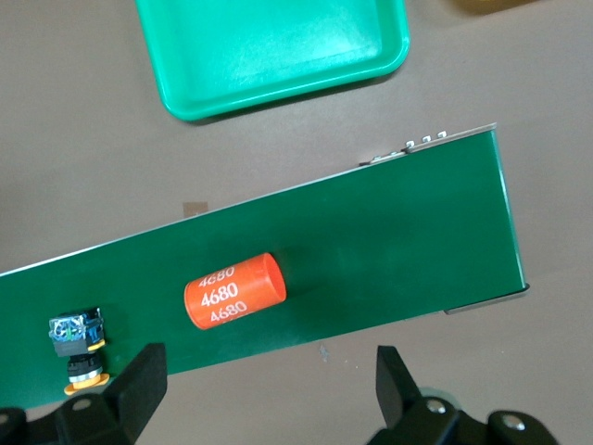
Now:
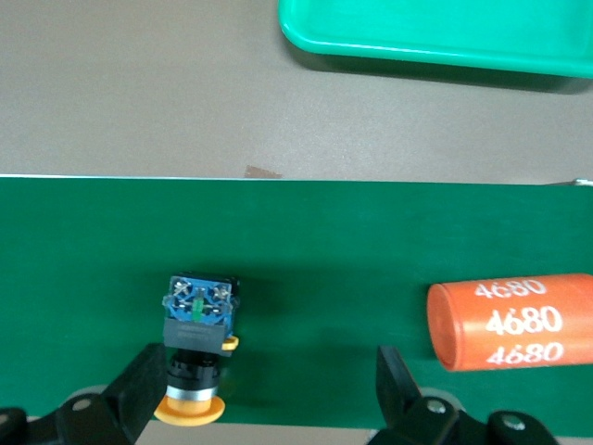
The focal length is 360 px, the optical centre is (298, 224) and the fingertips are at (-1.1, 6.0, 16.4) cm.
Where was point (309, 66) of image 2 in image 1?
[199, 123]
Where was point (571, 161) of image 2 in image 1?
[397, 130]
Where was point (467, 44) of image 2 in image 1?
[297, 72]
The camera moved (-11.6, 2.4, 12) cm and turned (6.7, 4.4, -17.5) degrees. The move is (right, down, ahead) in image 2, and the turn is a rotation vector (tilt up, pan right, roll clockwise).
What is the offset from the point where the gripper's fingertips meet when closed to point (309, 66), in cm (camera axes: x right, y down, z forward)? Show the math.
Match in image 1: (199, 123)
Lens distortion: small
With the camera's turn undone = (199, 123) rotated by (-6.7, -4.4, 17.5) degrees = (201, 136)
Shift in x = 201 − 309 = -108 px
Pixels from centre = 201 − 298 = -97 px
Depth = (focal length × move right − pixels from centre × move ahead) ÷ shift = (360 × (-11.6) − (-97) × 12) ÷ (-108) = (-4176 − (-1164)) ÷ (-108) = -3012 ÷ (-108) = 27.9 cm
Right of the camera = (x − centre x) × depth ÷ focal length = (309 − 298) × 27.9 ÷ 360 = 0.9 cm
Down from the camera = (y − centre y) × depth ÷ focal length = (66 − 224) × 27.9 ÷ 360 = -12.2 cm
Offset = (right, down, depth) − fingertips = (0.9, -12.2, 27.9) − (-1.1, 6.0, 16.4) = (2.0, -18.2, 11.5) cm
Between the fingers? no
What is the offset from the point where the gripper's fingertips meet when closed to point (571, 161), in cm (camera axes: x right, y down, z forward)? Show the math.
Match in image 1: (397, 130)
Lens distortion: small
With the camera's turn undone = (397, 130) rotated by (-6.7, -4.4, 17.5) degrees = (383, 203)
Shift in x = 383 − 571 = -188 px
Pixels from centre = 383 − 298 = 85 px
Depth = (focal length × move right − pixels from centre × move ahead) ÷ shift = (360 × (-11.6) − 85 × 12) ÷ (-188) = (-4176 − 1020) ÷ (-188) = -5196 ÷ (-188) = 27.6 cm
Right of the camera ≈ 21.2 cm
Down from the camera ≈ -4.9 cm
Offset = (right, down, depth) − fingertips = (21.2, -4.9, 27.6) − (-1.1, 6.0, 16.4) = (22.3, -10.9, 11.2) cm
Between the fingers? no
